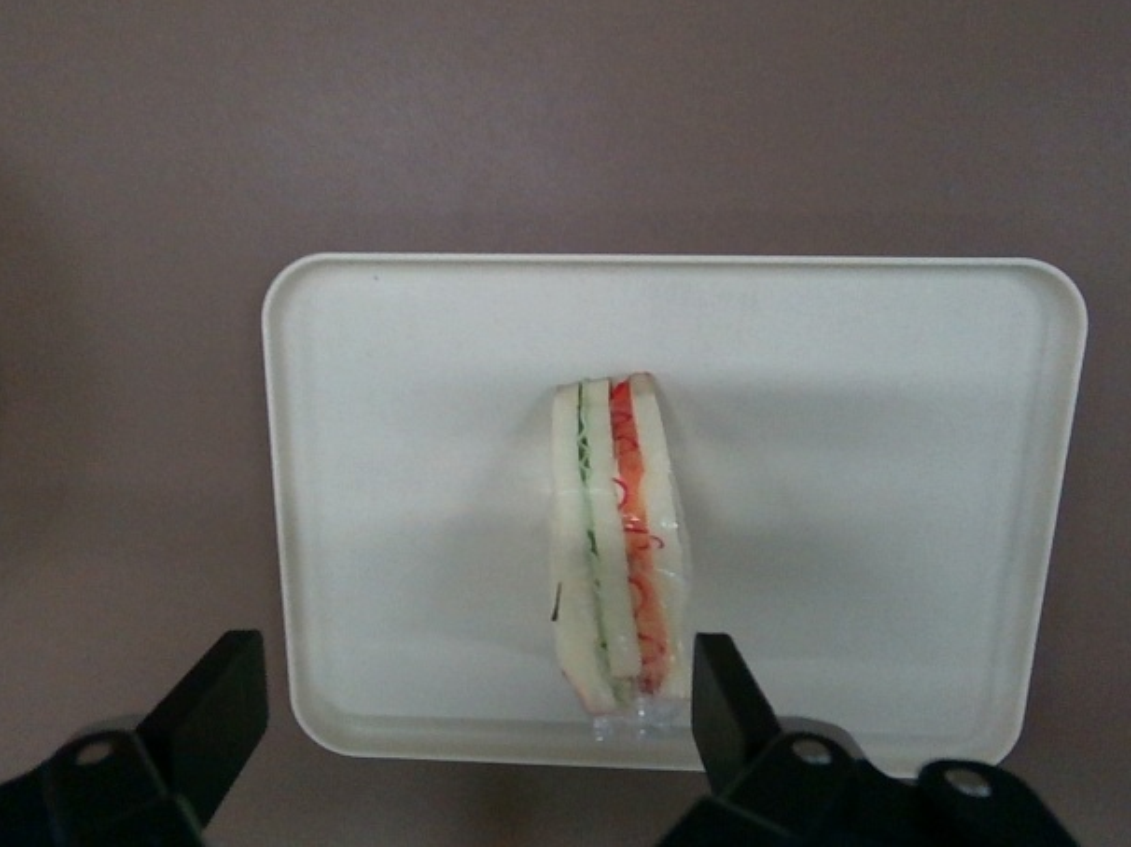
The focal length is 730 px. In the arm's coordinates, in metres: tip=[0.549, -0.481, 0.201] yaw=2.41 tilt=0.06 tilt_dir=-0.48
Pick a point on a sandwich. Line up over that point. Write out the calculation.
Sandwich: pixel (626, 538)
Spot straight below the gripper: (536, 442)
Error right in the image ≈ 0.040 m
Error up in the image ≈ -0.026 m
Image right, in the arm's axes = (cos(yaw), sin(yaw)) = (cos(2.41), sin(2.41)) = (-0.744, 0.668)
Image up, in the arm's axes = (-sin(yaw), cos(yaw)) = (-0.668, -0.744)
Move = error right · image right + error up · image up = 0.040 · (-0.744, 0.668) + (-0.026) · (-0.668, -0.744) = (-0.012, 0.046) m
Target = tip + move = (0.549, -0.481) + (-0.012, 0.046) = (0.537, -0.435) m
Length of the move = √((-0.012)² + 0.046²) = 0.048 m
Already lined up (within 0.02 m)? 0.048 ≥ 0.02, so no
